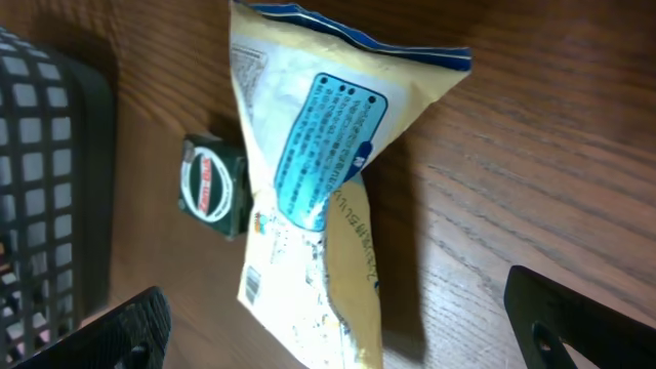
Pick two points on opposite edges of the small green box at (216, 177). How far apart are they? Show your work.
True size ≈ 6.6 cm
Edge pixels: (213, 227), (219, 138)
Size in pixels = √((219 − 213)² + (227 − 138)²) = 89 px
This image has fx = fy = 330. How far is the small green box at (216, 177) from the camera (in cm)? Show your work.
Depth = focal length × true size / size in pixels = 330 × 6.6 / 89 = 24.5 cm
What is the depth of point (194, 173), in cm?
24.9
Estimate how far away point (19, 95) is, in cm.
27.2
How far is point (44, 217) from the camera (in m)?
0.318
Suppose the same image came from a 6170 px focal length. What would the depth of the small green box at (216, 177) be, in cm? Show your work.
Depth = focal length × true size / size in pixels = 6170 × 6.6 / 89 = 457.6 cm
